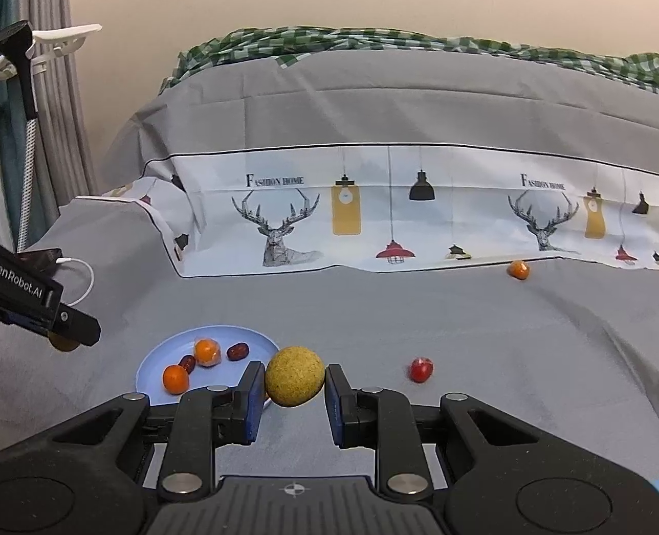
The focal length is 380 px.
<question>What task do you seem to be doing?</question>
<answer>Putting fruit on a plate</answer>
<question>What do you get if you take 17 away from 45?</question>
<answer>Taking 17 away from 45 leaves 28.</answer>
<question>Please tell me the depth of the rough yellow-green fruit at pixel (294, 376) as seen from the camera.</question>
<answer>roughly 12.7 cm</answer>
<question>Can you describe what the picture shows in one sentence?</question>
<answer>My gripper is holding a round, rough yellowish object over a grey-covered surface, with small orange and dark red items on a pale blue plate and a few more items lying on the cloth.</answer>
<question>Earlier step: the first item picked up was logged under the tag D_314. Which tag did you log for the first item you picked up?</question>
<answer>D_314</answer>
